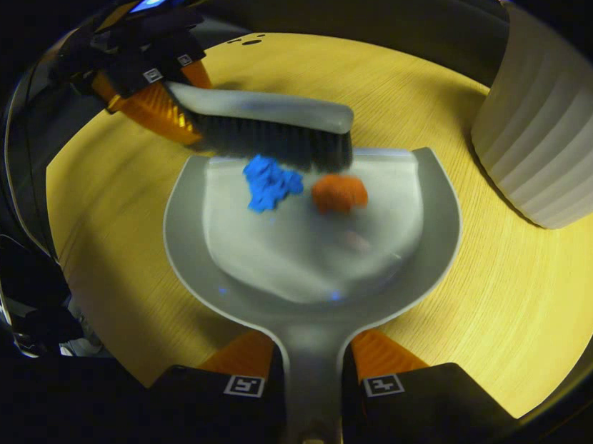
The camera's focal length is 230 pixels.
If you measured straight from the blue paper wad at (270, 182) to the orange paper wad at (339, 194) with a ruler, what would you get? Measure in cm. 5.3cm
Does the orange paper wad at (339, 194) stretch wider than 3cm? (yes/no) Yes
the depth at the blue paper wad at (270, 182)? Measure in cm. 16.9cm
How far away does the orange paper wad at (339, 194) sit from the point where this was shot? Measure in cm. 15.8cm
